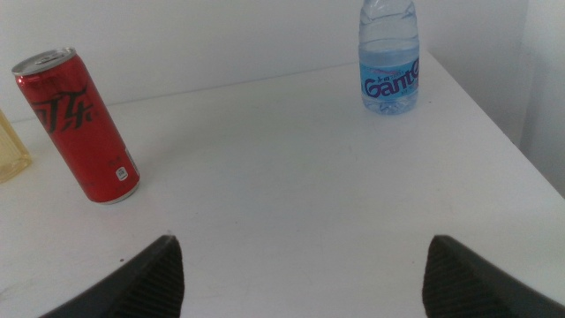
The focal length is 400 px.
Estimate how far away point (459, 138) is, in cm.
40.3
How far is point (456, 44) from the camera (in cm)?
60.4
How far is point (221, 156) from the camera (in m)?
0.453
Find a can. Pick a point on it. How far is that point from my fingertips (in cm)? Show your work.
Where the fingertips would meet: pixel (304, 264), depth ≈ 11.9 cm
Can: pixel (79, 124), depth ≈ 36.7 cm
Ahead = object depth - fingertip depth = 36.7 - 11.9 = 24.8 cm
Right of the fingertips ≈ -19.2 cm
Down from the fingertips ≈ -6.2 cm
Distance = sqrt(ahead^2 + right^2 + down^2) = sqrt(24.8^2 + (-19.2)^2 + (-6.2)^2) = 32.0 cm
